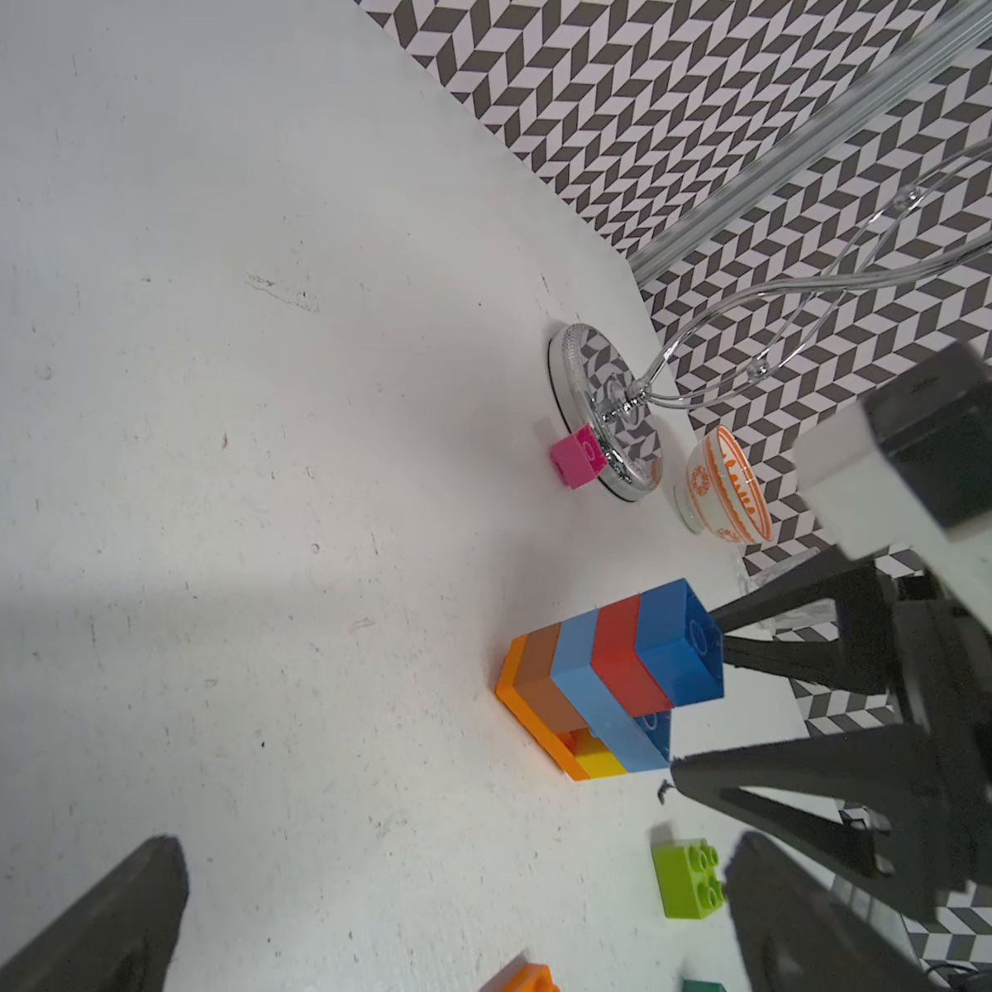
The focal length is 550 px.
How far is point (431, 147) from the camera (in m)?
0.410
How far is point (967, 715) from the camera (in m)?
0.158
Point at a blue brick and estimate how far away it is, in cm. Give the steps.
Pixel: (619, 732)
Edges: (564, 622), (634, 771)
Size in pixels = √((634 − 564)² + (771 − 622)²) = 165 px
Physical size ≈ 7.1 cm
Depth = focal length × physical size / size in pixels = 550 × 7.1 / 165 = 23.7 cm
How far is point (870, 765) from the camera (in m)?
0.167
